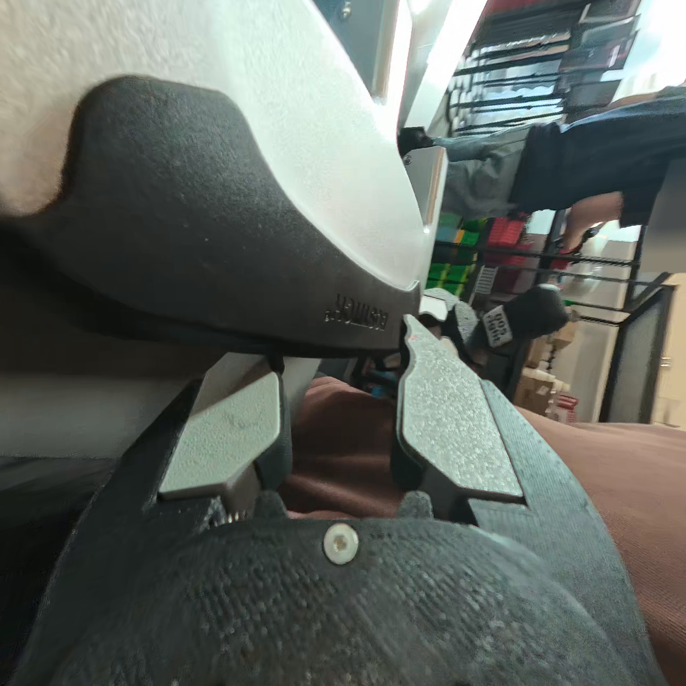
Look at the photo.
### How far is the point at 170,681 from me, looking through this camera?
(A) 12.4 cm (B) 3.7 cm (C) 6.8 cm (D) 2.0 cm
B

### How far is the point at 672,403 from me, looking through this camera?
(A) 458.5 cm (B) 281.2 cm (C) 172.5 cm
C

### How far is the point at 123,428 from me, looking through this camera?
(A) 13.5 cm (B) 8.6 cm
A

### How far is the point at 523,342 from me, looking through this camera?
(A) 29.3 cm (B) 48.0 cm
A

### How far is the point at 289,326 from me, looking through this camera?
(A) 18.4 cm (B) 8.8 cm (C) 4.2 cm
B

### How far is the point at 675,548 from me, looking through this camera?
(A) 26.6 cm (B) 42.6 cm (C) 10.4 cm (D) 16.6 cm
D

